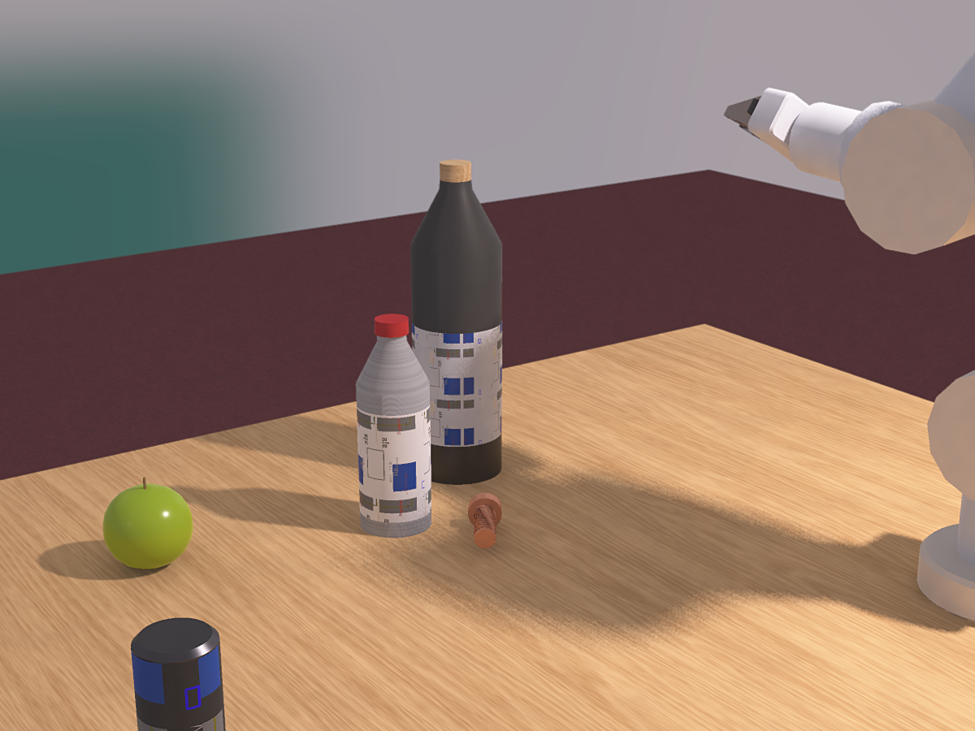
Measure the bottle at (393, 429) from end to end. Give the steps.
Real size ≈ 20.3 cm
Endpoints: (391, 314), (395, 537)
Size in the image = √((395 - 391)² + (537 - 314)²) = 223 px
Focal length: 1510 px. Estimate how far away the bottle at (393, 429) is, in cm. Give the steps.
Distance from the camera = focal length × real size / size in the image = 1510 × 20.3 / 223 = 137.5 cm
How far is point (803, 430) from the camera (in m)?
1.627
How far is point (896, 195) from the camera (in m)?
1.123
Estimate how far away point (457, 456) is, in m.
1.477
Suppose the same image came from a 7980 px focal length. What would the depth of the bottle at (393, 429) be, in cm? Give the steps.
Distance from the camera = focal length × real size / size in the image = 7980 × 20.3 / 223 = 726.4 cm
